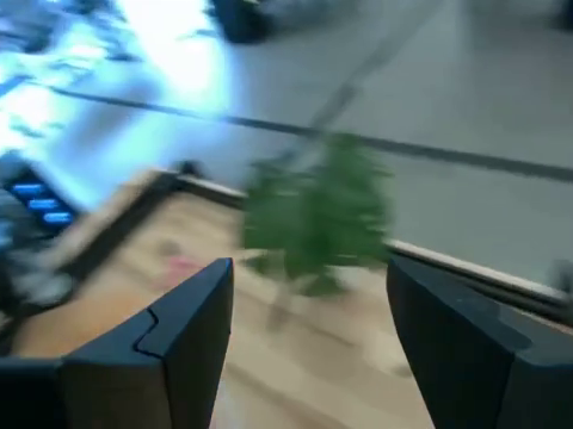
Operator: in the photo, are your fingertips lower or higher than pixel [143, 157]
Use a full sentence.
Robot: The fingertips are lower in the photo.
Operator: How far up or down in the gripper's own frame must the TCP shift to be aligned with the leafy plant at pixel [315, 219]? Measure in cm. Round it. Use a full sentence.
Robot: In the end effector's frame, the vertical correction needed to align with the leafy plant at pixel [315, 219] is 9 centimeters down.
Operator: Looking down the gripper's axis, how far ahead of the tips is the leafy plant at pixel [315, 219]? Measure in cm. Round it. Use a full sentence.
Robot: In the pointing direction, the distance still to close between the jaws and the leafy plant at pixel [315, 219] is 26 centimeters.
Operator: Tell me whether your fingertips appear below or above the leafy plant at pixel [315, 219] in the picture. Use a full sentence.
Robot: The fingertips appear below the leafy plant at pixel [315, 219] in the picture.
